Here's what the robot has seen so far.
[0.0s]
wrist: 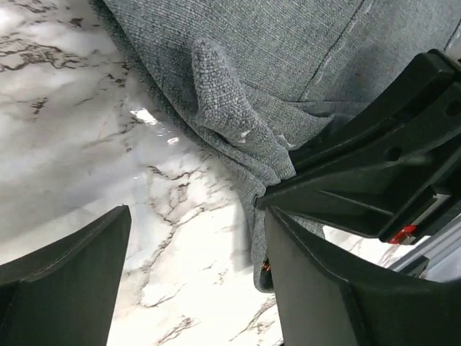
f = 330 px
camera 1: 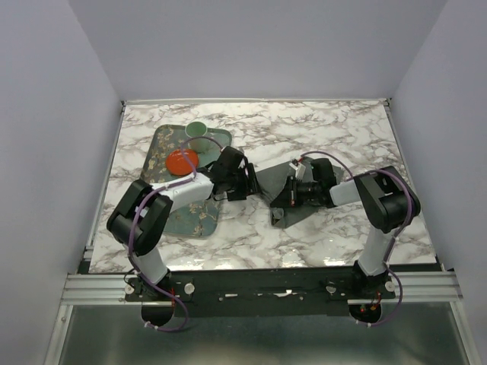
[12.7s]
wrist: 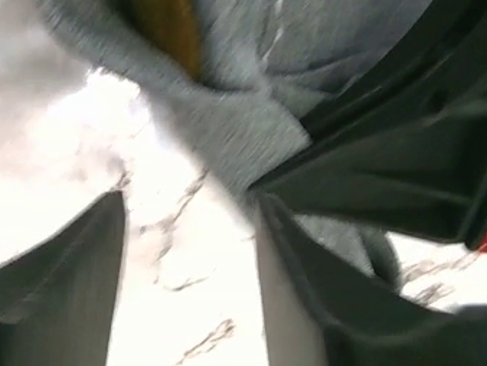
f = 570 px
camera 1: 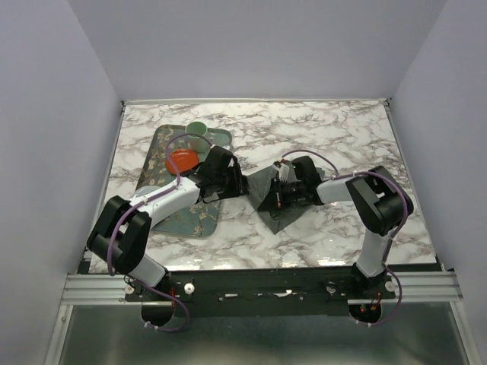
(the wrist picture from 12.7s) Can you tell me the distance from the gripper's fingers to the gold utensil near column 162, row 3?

2.3 inches

